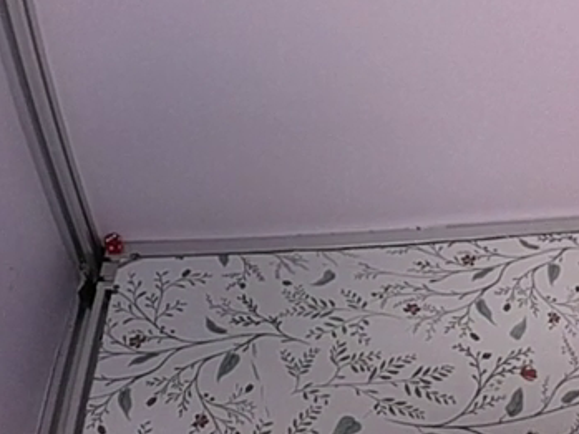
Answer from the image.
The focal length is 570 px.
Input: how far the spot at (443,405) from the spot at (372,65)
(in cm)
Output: 30.5 centimetres
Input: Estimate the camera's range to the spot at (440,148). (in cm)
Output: 55.7 centimetres
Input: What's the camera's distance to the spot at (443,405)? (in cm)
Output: 44.6 centimetres
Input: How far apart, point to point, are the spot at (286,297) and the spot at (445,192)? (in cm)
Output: 20.6 centimetres
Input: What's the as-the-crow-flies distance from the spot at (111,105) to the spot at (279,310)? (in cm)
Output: 25.2 centimetres
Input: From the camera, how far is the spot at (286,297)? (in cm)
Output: 54.3 centimetres
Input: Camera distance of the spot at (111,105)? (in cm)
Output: 51.1 centimetres
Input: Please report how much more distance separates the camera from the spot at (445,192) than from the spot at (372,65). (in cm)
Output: 9.8 centimetres
